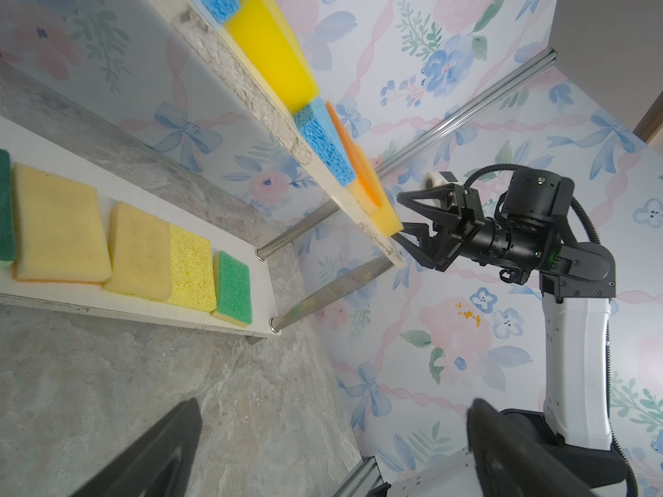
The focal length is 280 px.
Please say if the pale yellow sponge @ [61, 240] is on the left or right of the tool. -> Compared with the jaws, the pale yellow sponge @ [61, 240] is off to the left.
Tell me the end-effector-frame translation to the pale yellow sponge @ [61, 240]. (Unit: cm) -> The hand-frame displacement from the fingertips to the pale yellow sponge @ [61, 240] is 27.1 centimeters to the left, 2.6 centimeters down and 20.0 centimeters forward.
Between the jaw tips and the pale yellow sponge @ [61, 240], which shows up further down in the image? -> In the image, the jaw tips appear further down.
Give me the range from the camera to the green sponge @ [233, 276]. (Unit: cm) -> In camera coordinates, the green sponge @ [233, 276] has a depth of 48.7 centimeters.
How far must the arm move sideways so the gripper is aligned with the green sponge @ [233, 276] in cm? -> The sideways correction needed to align the end effector with the green sponge @ [233, 276] is 16.9 centimeters to the left.
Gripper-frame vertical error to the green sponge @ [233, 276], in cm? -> The up/down move of the end effector in its own frame that lines it up with the green sponge @ [233, 276] is 16.2 centimeters down.
